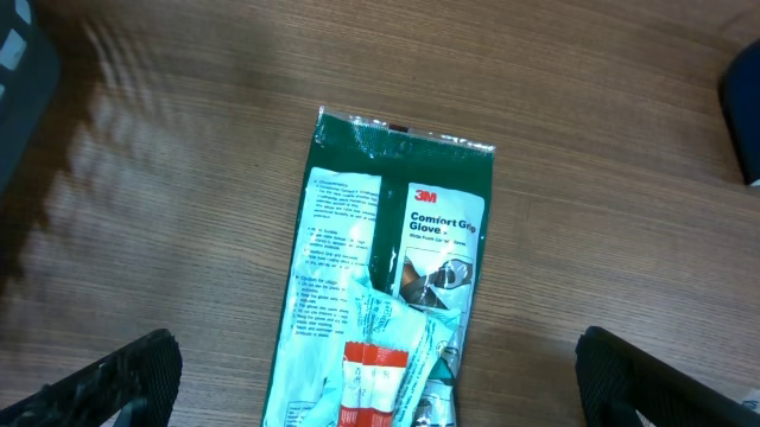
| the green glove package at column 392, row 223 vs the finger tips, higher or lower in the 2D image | Higher |
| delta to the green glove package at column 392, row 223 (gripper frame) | Right by 0.7 cm / down by 5.3 cm / forward by 16.9 cm |
